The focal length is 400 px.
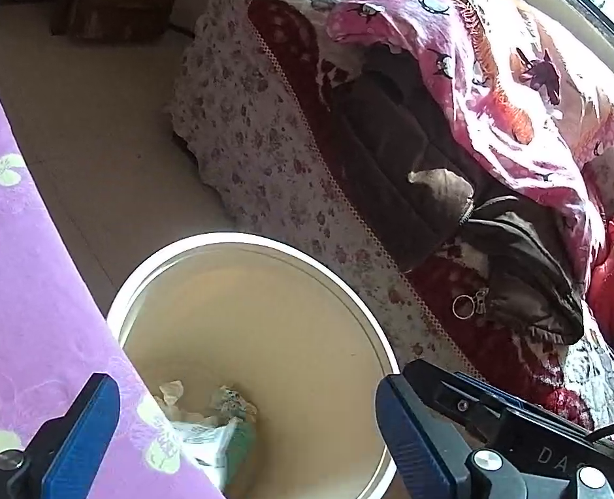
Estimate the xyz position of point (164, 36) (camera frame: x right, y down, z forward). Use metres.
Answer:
(-0.531, -0.866, 1.369)

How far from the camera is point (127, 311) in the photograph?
0.834ft

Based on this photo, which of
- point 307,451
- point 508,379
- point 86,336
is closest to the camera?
point 86,336

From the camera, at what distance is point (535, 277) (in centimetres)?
51.4

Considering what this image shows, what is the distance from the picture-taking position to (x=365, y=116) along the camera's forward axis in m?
0.54

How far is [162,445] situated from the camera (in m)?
0.14

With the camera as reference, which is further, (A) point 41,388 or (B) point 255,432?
(B) point 255,432

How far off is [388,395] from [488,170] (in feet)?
1.81

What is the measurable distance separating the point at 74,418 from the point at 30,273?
10.7cm

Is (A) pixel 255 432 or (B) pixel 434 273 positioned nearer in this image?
(A) pixel 255 432

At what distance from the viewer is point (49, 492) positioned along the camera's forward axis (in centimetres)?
5.4

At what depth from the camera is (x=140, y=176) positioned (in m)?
0.83

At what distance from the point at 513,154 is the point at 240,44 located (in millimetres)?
531

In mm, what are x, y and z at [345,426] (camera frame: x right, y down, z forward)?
(43, 178, 378)

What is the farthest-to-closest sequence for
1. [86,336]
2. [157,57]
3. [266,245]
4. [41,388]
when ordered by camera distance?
[157,57] > [266,245] > [86,336] > [41,388]

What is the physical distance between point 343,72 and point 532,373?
533mm

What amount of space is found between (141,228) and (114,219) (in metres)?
0.06

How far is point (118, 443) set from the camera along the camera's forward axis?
13.1cm

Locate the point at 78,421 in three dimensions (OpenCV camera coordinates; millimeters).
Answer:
(-52, 40, 76)

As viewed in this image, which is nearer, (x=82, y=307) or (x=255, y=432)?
(x=82, y=307)

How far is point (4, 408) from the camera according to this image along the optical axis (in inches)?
4.38

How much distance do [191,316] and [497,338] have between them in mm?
416

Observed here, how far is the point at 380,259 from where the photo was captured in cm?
61.4
